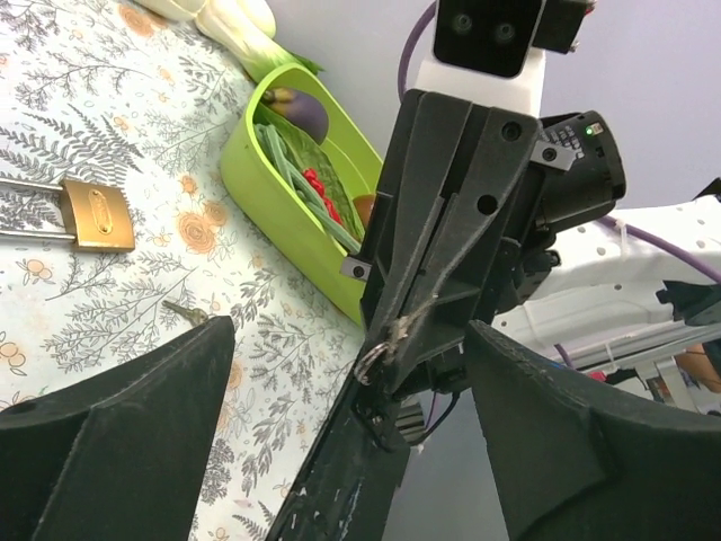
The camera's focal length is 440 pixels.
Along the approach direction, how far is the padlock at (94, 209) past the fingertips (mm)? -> 169 millimetres.
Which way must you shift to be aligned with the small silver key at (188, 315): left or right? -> Left.
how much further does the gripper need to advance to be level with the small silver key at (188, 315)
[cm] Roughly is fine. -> 13 centimetres.
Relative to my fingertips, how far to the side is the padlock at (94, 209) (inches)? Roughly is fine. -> Left: 8 inches.
